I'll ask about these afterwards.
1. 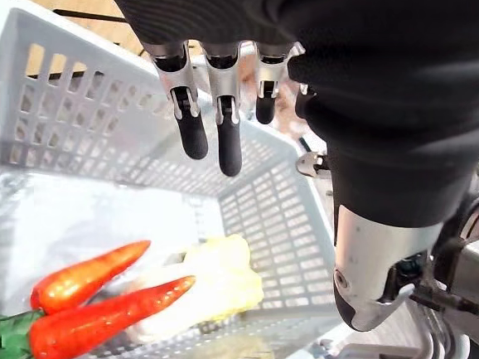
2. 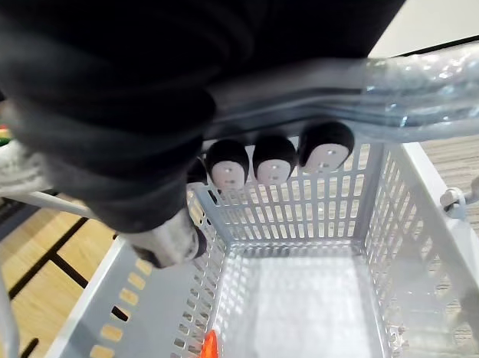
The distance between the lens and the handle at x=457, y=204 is 4.8 inches.
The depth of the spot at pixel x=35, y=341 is 15.5 inches.
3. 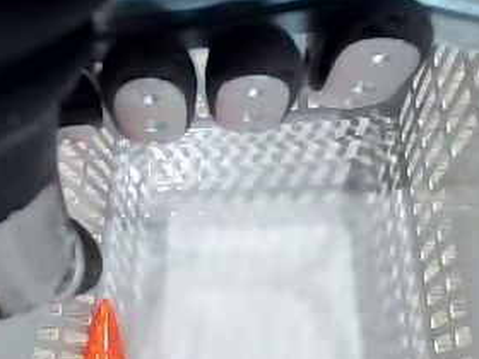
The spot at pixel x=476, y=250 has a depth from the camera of 9.3 inches.
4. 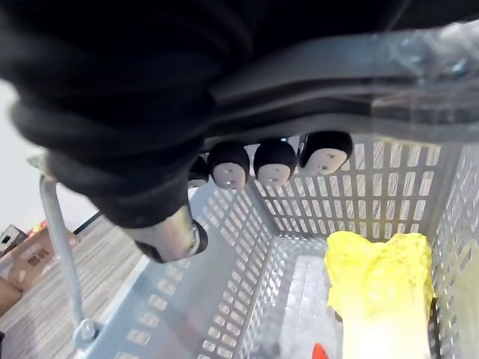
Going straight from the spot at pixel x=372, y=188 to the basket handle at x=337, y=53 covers 9.8 inches.
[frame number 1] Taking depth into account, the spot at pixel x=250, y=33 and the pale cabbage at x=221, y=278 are 12.4 inches apart.
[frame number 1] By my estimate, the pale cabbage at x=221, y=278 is 13.2 inches from the camera.
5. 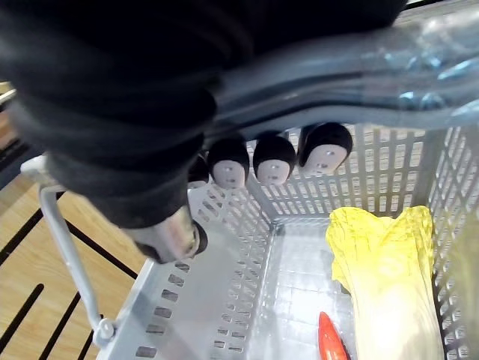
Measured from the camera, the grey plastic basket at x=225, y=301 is 10.3 inches away.
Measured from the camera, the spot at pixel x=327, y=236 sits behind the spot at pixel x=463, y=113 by 9.4 inches.
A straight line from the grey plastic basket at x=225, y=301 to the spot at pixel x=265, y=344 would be 3.5 inches long.
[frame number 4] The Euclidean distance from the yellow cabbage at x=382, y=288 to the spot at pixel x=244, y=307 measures 6.4 inches.
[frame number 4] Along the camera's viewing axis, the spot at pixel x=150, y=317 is 6.8 inches out.
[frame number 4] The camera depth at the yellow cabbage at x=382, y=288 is 7.9 inches.
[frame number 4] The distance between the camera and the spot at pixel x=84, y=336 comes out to 6.7 inches.
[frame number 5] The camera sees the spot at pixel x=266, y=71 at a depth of 2.5 inches.
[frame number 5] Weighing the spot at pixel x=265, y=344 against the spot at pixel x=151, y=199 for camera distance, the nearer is the spot at pixel x=151, y=199.
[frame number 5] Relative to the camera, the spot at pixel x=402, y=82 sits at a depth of 2.5 inches.
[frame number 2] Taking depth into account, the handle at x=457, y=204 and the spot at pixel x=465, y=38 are 103.4 inches apart.
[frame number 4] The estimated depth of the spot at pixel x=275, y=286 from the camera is 12.4 inches.
